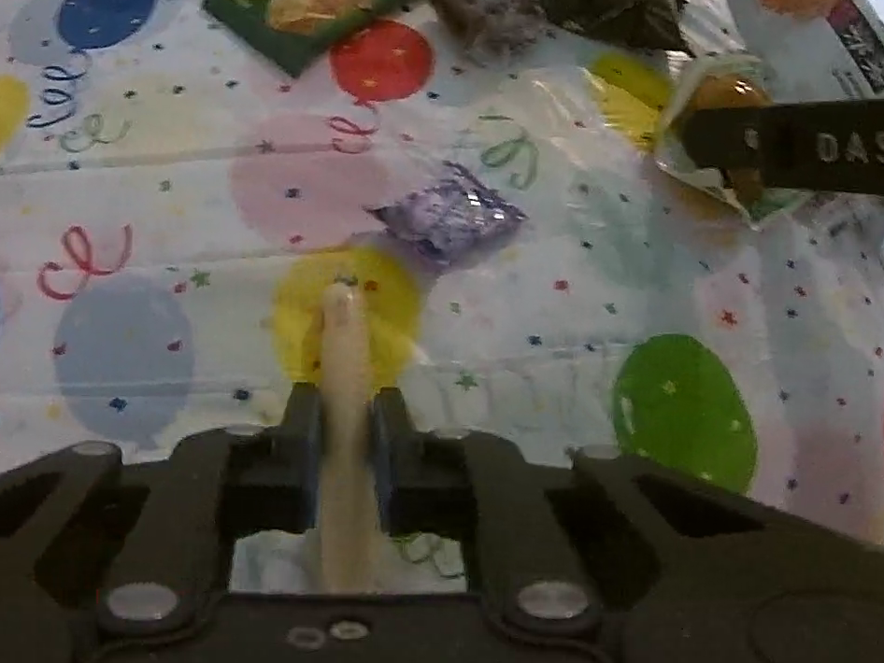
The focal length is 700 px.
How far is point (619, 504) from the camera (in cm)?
7.8
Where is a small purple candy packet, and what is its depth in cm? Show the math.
Pixel: (456, 216)
Edges: (430, 185), (470, 252)
Apparent span = √((470 − 430)² + (252 − 185)²) = 78 px
Real span ≈ 2.3 cm
Distance from the camera = focal length × real span / apparent span = 700 × 2.3 / 78 = 20.6 cm
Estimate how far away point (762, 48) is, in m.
0.240
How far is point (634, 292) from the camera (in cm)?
19.2
